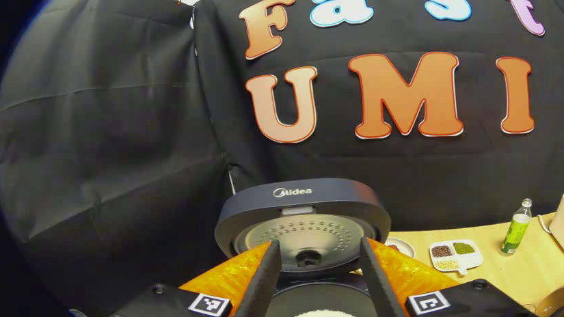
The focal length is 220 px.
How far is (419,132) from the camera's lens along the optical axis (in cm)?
56.9

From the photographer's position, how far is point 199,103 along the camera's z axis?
0.967 meters

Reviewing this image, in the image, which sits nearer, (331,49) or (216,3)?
(331,49)

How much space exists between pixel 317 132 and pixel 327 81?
20.5cm

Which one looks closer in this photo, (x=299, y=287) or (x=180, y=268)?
(x=299, y=287)

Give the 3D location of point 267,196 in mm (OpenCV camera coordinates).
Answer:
(-14, 42, 208)

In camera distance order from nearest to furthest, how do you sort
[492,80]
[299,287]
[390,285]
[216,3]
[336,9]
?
1. [390,285]
2. [299,287]
3. [492,80]
4. [336,9]
5. [216,3]

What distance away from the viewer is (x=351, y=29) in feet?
1.927

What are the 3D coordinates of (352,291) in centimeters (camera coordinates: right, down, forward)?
(10.8, 26.0, 29.4)

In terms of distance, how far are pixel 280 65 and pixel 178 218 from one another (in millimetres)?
776

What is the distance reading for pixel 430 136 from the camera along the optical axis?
0.556m

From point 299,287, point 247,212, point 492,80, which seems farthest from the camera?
point 492,80

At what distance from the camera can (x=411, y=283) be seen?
0.243 ft

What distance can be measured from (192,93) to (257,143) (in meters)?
0.417

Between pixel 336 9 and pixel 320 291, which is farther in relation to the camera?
pixel 336 9

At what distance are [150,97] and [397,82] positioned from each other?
0.878 metres

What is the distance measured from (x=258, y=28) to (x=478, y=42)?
857 mm

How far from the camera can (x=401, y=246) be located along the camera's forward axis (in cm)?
55.8

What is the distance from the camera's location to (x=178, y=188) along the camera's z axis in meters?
0.786

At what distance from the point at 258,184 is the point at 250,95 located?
47.8 centimetres

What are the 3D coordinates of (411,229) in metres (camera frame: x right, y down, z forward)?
(0.456, 0.301, 0.654)

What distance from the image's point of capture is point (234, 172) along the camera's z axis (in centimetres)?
109.2

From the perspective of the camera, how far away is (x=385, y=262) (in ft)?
0.330
